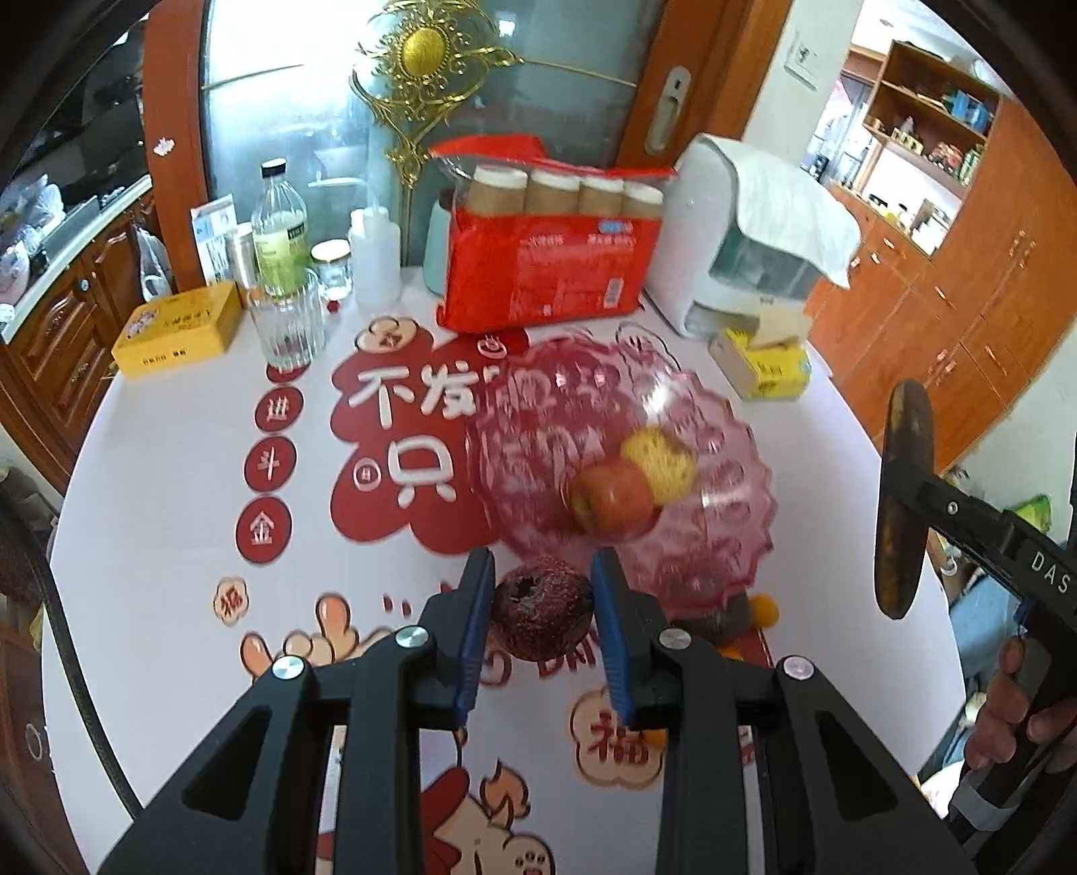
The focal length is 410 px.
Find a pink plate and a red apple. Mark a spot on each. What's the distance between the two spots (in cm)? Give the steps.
Pink plate: pixel (563, 405), depth ≈ 40.0 cm
Red apple: pixel (611, 499), depth ≈ 31.1 cm
Gap across the image ≈ 8.8 cm
Depth gap = 40.0 − 31.1 = 8.9 cm
Straight-line distance = √(gap across the image² + depth gap²) = √(8.8² + 8.9²) = 12.5 cm
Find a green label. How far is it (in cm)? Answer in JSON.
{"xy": [282, 250], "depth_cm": 38.0}
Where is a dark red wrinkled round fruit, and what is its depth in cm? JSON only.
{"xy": [544, 606], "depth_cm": 10.3}
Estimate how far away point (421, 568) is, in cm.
30.7
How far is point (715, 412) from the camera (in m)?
0.393
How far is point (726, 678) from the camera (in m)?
0.063
